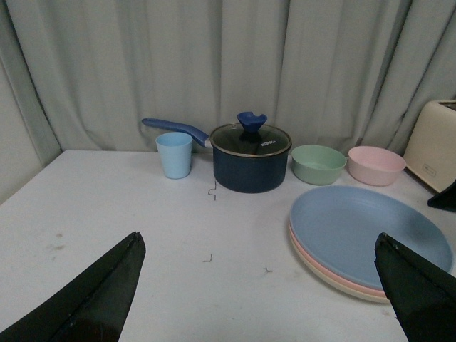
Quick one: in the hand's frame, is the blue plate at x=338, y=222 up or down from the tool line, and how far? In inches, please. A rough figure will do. 10 down
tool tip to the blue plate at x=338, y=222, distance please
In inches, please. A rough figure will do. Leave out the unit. 17
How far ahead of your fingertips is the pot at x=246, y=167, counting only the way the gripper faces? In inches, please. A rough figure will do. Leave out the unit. 16
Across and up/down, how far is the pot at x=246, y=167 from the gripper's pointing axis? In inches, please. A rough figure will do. 1 right; 7 down
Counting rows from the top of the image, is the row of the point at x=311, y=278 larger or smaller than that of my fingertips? larger
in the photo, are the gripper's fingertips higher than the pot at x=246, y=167 no
